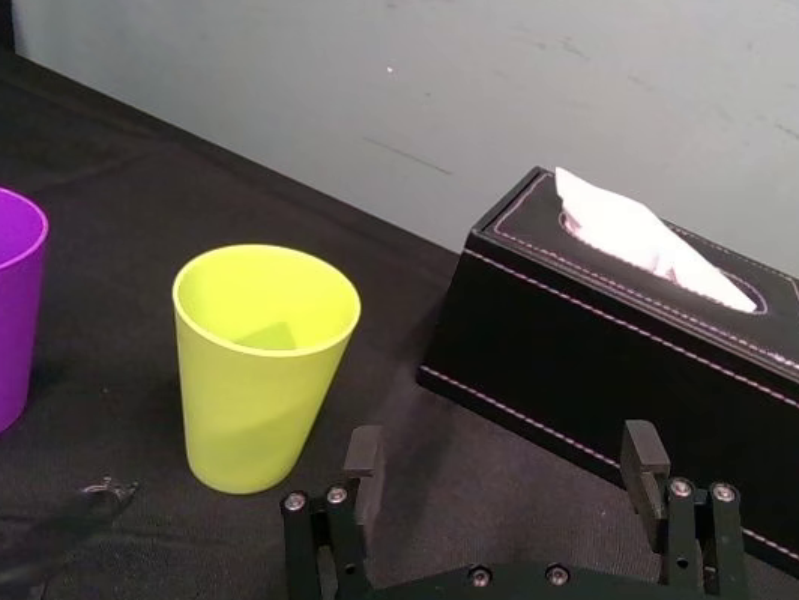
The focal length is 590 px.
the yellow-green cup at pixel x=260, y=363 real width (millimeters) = 55
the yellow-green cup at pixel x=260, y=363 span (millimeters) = 94
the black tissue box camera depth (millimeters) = 257
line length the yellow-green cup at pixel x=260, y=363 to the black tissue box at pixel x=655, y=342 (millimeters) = 163
